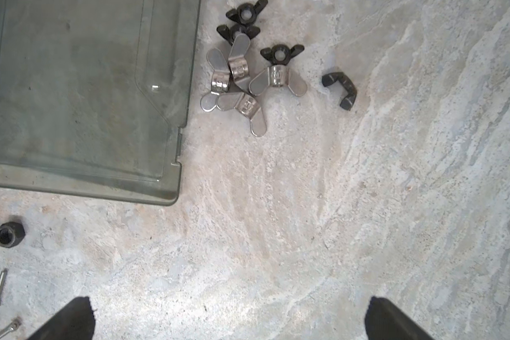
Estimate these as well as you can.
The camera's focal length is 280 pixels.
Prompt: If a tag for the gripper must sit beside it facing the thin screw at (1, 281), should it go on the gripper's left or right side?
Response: left

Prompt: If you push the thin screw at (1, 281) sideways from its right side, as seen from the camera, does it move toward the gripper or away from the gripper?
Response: away from the gripper

